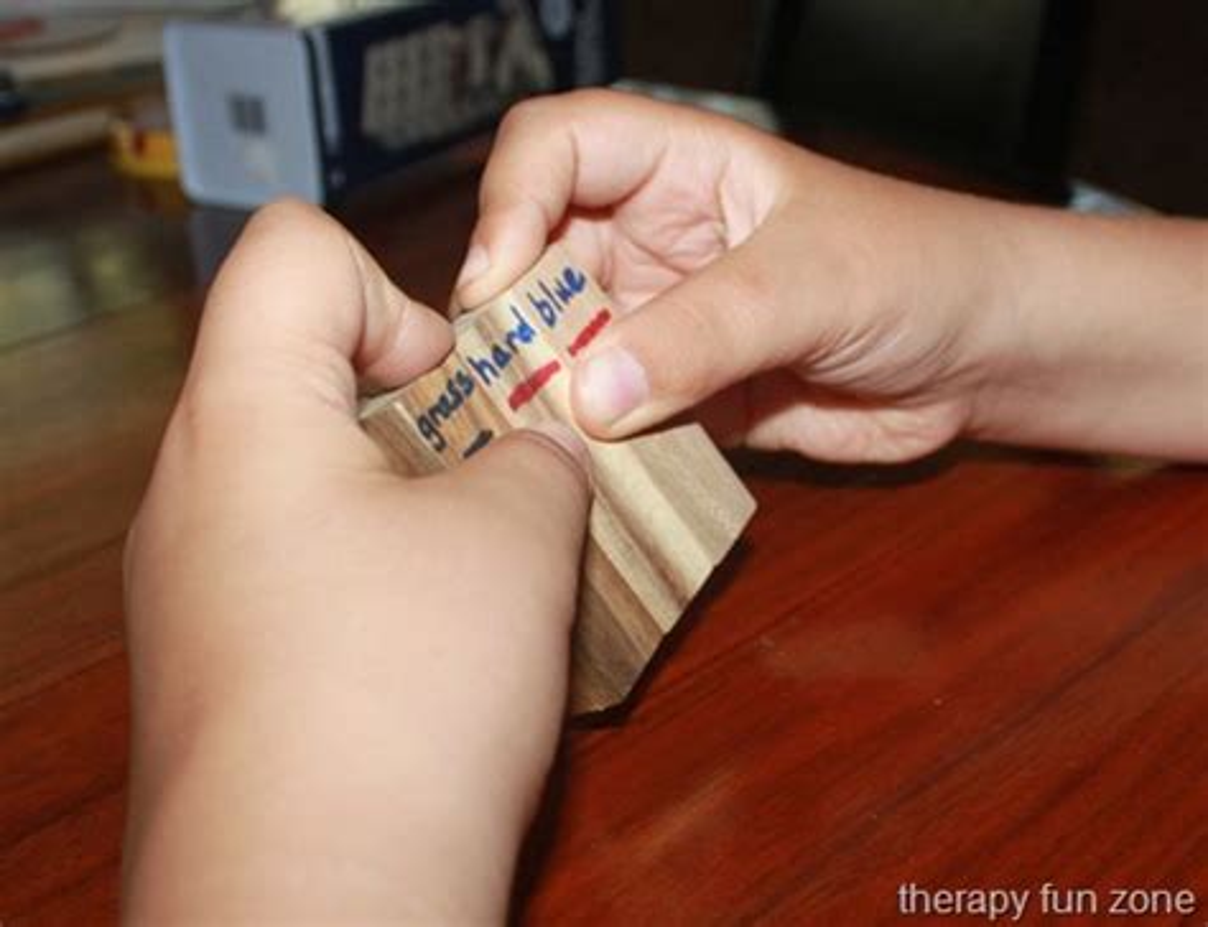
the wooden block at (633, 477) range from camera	0.441 meters.
